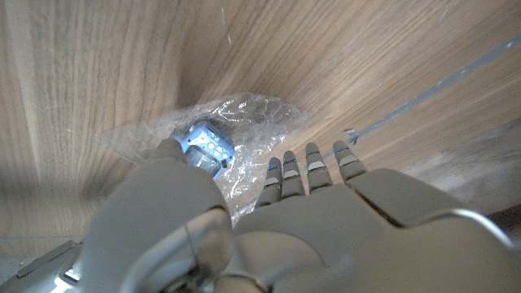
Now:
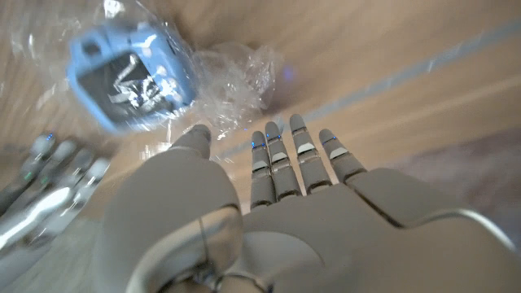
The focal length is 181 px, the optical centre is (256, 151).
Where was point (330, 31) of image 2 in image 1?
[394, 70]
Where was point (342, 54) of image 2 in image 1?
[406, 80]
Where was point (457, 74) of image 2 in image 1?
out of view
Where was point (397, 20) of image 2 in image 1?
[459, 42]
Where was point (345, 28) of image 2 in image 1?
[408, 63]
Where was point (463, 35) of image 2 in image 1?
out of view
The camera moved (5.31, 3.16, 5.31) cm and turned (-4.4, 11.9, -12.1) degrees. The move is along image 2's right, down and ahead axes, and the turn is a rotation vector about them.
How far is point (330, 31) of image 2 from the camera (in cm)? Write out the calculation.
Match in image 1: (394, 70)
Lens distortion: small, but non-square pixels can throw off triangulation
Depth: about 16.1 cm
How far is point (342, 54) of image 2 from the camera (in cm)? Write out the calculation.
Match in image 1: (406, 80)
Lens distortion: small, but non-square pixels can throw off triangulation
Depth: about 18.3 cm
